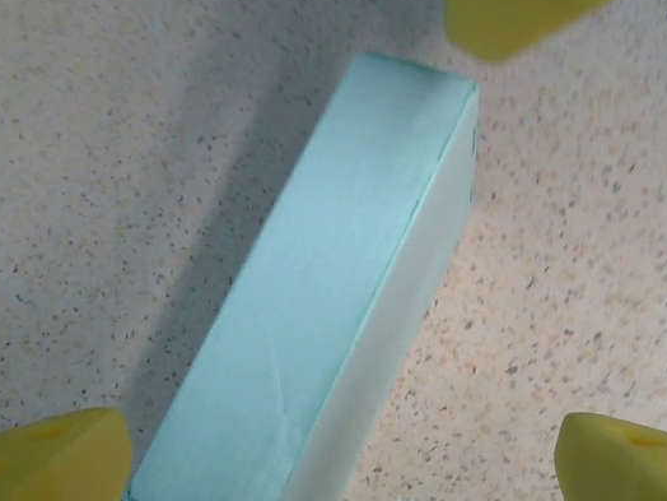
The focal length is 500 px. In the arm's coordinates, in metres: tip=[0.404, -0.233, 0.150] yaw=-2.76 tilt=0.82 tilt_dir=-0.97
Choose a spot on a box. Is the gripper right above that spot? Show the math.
Box: at (321, 333)
Going straight down, the gripper lands at: (411, 428)
Offset right in the picture ≈ -0.013 m
Offset up in the picture ≈ 0.026 m
Picture right, in the arm's axes = (cos(yaw), sin(yaw)) = (cos(-2.76), sin(-2.76)) = (-0.928, -0.372)
Picture up, in the arm's axes = (-sin(yaw), cos(yaw)) = (0.372, -0.928)
Move = offset right * picture right + offset up * picture up = -0.013 * (-0.928, -0.372) + 0.026 * (0.372, -0.928) = (0.022, -0.019) m
Target = tip + move = (0.404, -0.233) + (0.022, -0.019) = (0.426, -0.252) m
Distance to move = sqrt(0.022^2 + (-0.019)^2) = 0.029 m
Lined up (within 0.02 m)? 0.029 >= 0.02, so no
